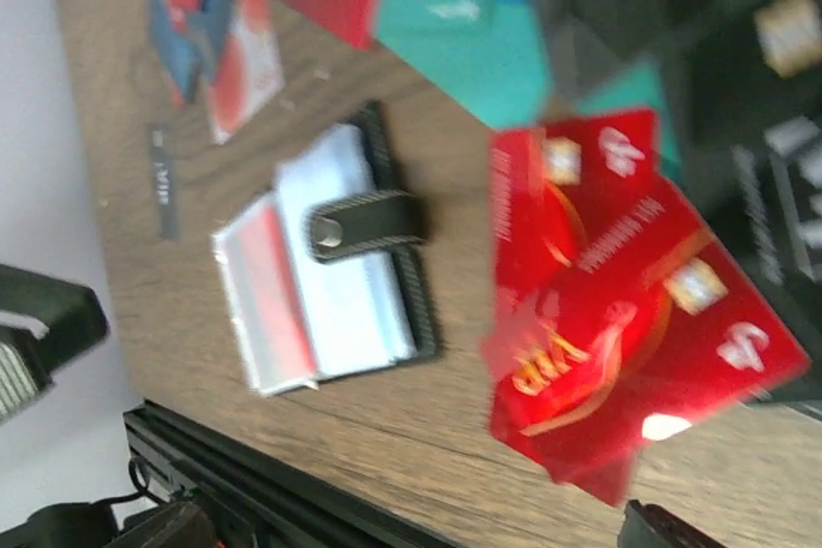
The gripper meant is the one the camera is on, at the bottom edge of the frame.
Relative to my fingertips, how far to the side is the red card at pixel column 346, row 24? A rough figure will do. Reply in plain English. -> With respect to the gripper tips, the lateral displacement of the red card at pixel column 346, row 24 is 3 centimetres to the left.
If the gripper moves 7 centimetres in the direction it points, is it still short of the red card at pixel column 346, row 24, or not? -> yes
